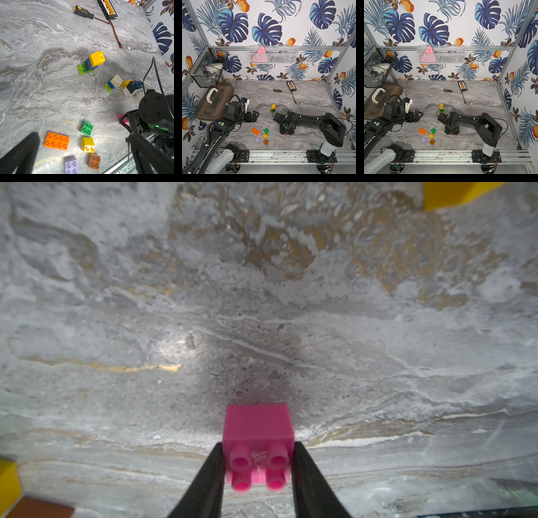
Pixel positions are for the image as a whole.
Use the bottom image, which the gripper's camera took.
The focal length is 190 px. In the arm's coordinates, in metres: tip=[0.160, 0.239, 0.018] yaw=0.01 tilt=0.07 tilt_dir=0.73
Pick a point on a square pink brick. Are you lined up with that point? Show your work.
Square pink brick: pixel (257, 430)
Going straight down, the gripper lands at: (262, 453)
Offset right in the picture ≈ -0.003 m
Offset up in the picture ≈ 0.017 m
Picture right, in the arm's axes = (cos(yaw), sin(yaw)) = (cos(0.01), sin(0.01)) = (1.000, 0.010)
Picture up, in the arm's axes = (-sin(yaw), cos(yaw)) = (-0.010, 1.000)
Move = offset right × picture right + offset up × picture up = -0.003 × (1.000, 0.010) + 0.017 × (-0.010, 1.000) = (-0.003, 0.017) m
Target = tip + move = (0.160, 0.239) + (-0.003, 0.017) = (0.157, 0.256) m
Distance to move = √((-0.003)² + 0.017²) = 0.017 m
Lined up (within 0.02 m)? 0.017 < 0.02, so yes
